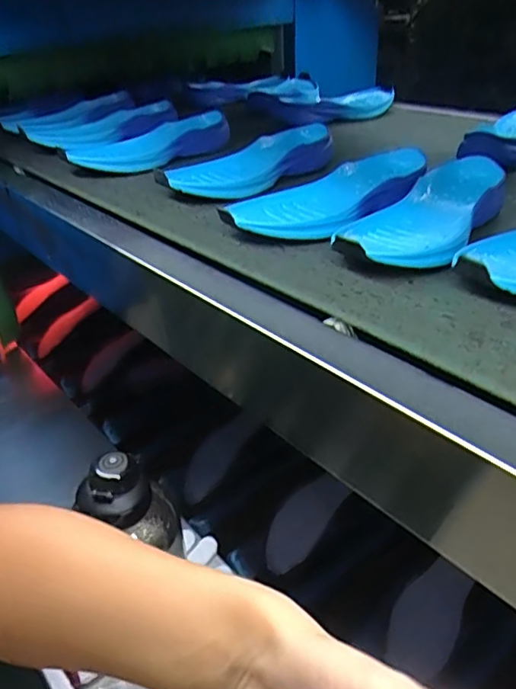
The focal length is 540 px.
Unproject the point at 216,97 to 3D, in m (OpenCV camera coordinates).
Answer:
(-0.080, -0.473, 1.038)

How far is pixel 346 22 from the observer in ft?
4.248

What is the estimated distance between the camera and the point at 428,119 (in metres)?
1.020

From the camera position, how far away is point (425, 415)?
320mm

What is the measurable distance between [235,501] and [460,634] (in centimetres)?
36.4

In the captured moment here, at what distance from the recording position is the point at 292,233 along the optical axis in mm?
522

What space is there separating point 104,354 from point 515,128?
0.802m

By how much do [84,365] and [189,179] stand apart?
54.7 cm

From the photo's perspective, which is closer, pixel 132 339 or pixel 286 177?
pixel 286 177

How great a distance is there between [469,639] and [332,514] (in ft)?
0.697

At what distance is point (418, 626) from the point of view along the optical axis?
641 mm

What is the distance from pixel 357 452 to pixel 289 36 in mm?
1002

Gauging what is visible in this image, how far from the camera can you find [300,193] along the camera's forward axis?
599 millimetres

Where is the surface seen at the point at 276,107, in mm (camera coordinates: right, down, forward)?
(33, -415, 947)

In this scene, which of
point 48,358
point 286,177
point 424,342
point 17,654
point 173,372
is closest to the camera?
point 17,654

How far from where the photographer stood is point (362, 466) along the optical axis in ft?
2.406

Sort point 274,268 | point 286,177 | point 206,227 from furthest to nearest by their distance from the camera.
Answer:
point 286,177 → point 206,227 → point 274,268

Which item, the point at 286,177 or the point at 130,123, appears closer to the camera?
the point at 286,177

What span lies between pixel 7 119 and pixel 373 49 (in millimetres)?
962

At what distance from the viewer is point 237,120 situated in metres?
0.913

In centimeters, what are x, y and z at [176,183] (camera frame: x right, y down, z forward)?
(-9.4, -18.6, 62.5)

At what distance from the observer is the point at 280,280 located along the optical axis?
48.1 centimetres

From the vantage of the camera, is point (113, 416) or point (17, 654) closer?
point (17, 654)
